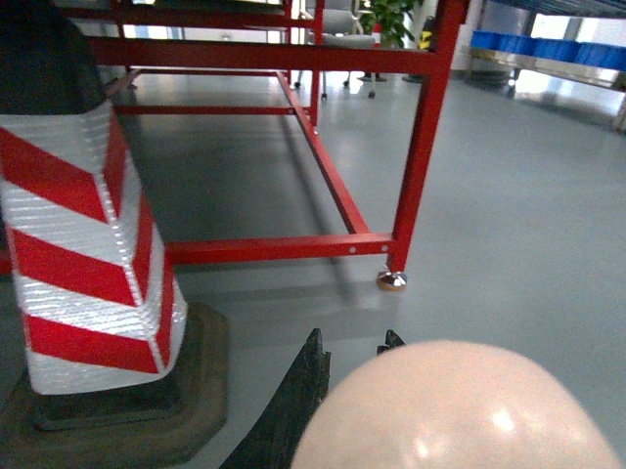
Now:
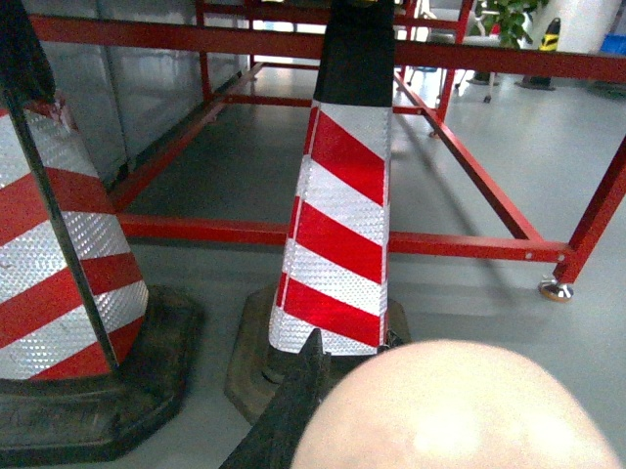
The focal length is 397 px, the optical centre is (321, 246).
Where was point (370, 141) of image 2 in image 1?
[66, 152]
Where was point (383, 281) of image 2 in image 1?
[141, 303]
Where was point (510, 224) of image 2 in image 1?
[346, 219]
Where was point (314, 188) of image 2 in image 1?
[18, 211]
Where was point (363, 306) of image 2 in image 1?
[123, 332]
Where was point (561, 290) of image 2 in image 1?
[396, 279]
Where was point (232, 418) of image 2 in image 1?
out of view
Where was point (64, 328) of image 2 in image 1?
out of view
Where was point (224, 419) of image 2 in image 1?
out of view
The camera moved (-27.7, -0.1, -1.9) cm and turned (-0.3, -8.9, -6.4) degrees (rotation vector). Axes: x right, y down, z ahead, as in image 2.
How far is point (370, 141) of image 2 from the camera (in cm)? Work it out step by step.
In image 1: (66, 152)
Lens distortion: small
With the camera's turn undone = (66, 152) rotated by (0.3, 8.9, 6.4) degrees = (156, 135)
Disparity in x = 156 - 370 = -214 px
Pixels from centre = 156 - 321 = -165 px
Depth = (focal length × move right - pixels from centre × move ahead) / disparity = (397 × (-27.7) - (-165) × (-1.9)) / (-214) = (-10996.9 - 313.5) / (-214) = -11310.4 / (-214) = 52.9 cm
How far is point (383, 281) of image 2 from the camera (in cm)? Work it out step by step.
In image 1: (141, 303)
Lens distortion: small
With the camera's turn undone = (141, 303) rotated by (0.3, 8.9, 6.4) degrees = (206, 282)
Disparity in x = 206 - 383 = -177 px
Pixels from centre = 206 - 321 = -115 px
Depth = (focal length × move right - pixels from centre × move ahead) / disparity = (397 × (-27.7) - (-115) × (-1.9)) / (-177) = (-10996.9 - 218.5) / (-177) = -11215.4 / (-177) = 63.4 cm
